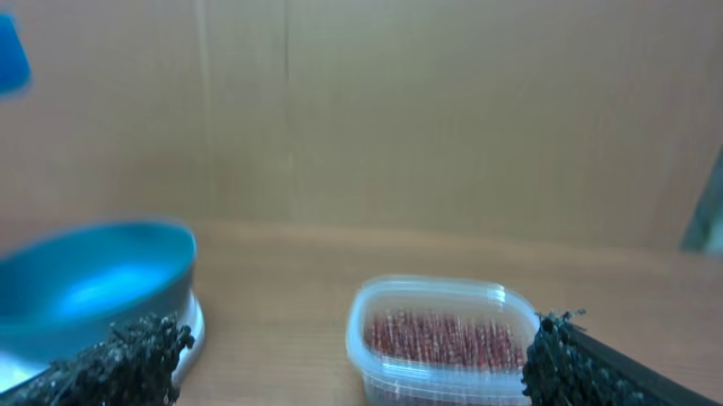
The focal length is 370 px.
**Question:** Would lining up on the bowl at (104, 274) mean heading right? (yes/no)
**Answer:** No

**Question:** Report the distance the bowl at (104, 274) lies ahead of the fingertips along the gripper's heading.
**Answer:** The bowl at (104, 274): 0.242 meters.

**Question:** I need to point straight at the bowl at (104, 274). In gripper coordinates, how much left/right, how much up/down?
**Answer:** Go 0.269 meters to the left and 0.158 meters down.

